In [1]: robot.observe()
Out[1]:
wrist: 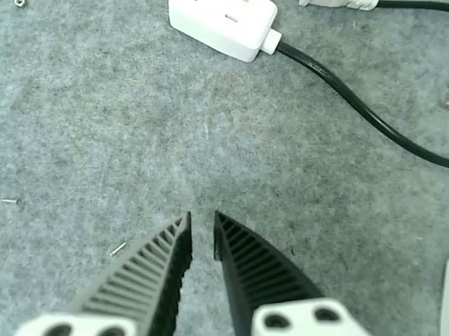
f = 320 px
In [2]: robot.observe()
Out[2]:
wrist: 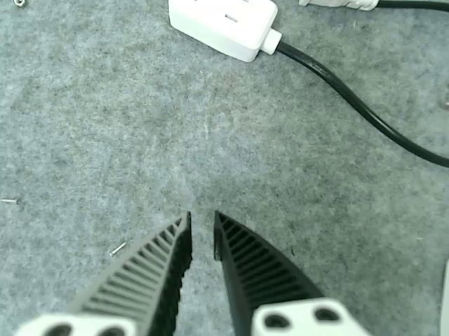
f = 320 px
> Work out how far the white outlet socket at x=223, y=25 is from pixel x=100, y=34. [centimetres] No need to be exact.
The straight-line distance between the white outlet socket at x=223, y=25 and pixel x=100, y=34 is 6 cm.
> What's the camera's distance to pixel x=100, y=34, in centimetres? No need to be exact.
From where the picture was taken, pixel x=100, y=34 is about 15 cm away.
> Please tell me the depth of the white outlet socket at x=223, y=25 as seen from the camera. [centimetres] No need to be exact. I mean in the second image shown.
The white outlet socket at x=223, y=25 has a depth from the camera of 14 cm.
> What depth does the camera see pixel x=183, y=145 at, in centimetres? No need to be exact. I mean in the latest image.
The distance between the lens and pixel x=183, y=145 is 15 cm.
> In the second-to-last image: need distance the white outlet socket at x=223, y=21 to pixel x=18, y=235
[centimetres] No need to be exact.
The white outlet socket at x=223, y=21 and pixel x=18, y=235 sit about 13 cm from each other.
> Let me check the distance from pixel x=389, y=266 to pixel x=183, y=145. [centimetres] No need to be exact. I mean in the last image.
A straight line from pixel x=389, y=266 to pixel x=183, y=145 would be 11 cm long.
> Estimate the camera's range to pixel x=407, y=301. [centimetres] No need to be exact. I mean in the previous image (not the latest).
The distance from the camera to pixel x=407, y=301 comes out to 14 cm.
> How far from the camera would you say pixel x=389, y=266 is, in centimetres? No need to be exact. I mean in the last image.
Pixel x=389, y=266 is at a depth of 14 cm.
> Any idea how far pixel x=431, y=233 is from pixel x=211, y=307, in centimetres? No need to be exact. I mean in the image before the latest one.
distance from pixel x=431, y=233 to pixel x=211, y=307 is roughly 10 cm
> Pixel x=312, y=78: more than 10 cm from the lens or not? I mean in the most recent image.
yes
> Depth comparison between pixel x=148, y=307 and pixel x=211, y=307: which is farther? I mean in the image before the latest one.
When pixel x=148, y=307 and pixel x=211, y=307 are compared by camera distance, the farther is pixel x=211, y=307.
